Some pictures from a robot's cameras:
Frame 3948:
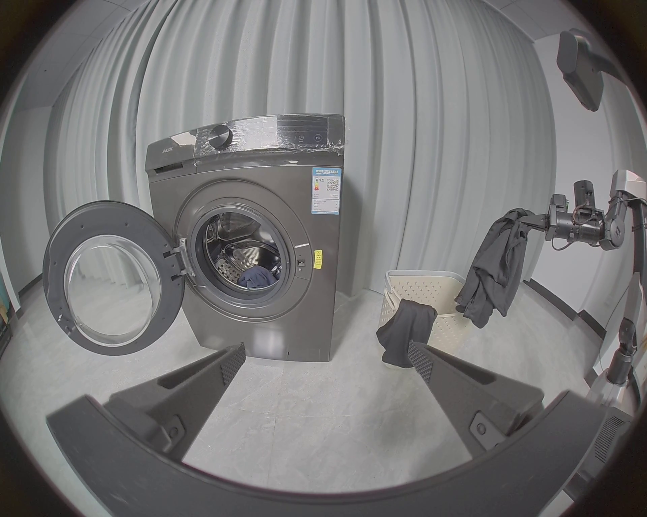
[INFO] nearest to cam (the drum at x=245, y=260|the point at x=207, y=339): the point at x=207, y=339
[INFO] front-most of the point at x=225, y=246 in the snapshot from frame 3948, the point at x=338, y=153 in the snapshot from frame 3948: the point at x=338, y=153 in the snapshot from frame 3948
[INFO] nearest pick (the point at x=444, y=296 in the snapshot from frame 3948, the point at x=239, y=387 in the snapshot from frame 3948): the point at x=239, y=387 in the snapshot from frame 3948
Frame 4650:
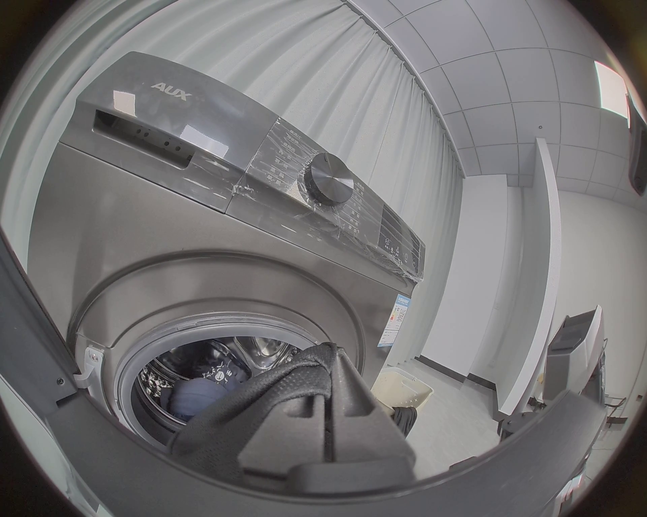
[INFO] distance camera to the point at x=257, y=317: 177 mm
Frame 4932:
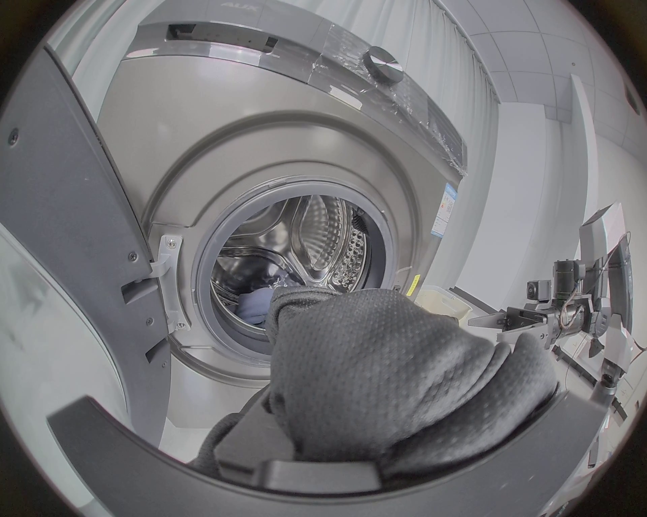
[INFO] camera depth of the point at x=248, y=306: 379 mm
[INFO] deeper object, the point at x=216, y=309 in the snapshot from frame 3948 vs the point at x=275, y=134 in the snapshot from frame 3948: the point at x=216, y=309 in the snapshot from frame 3948
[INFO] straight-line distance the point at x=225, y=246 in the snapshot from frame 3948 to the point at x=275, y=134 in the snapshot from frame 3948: 600 mm
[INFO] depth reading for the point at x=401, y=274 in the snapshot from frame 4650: 298 mm
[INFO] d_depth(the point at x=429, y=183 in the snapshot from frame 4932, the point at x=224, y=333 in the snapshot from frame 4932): 47 mm
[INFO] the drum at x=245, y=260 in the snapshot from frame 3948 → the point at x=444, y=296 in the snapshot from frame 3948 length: 975 mm
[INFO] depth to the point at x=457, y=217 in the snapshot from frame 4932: 1346 mm
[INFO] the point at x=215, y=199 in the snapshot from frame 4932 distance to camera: 157 mm
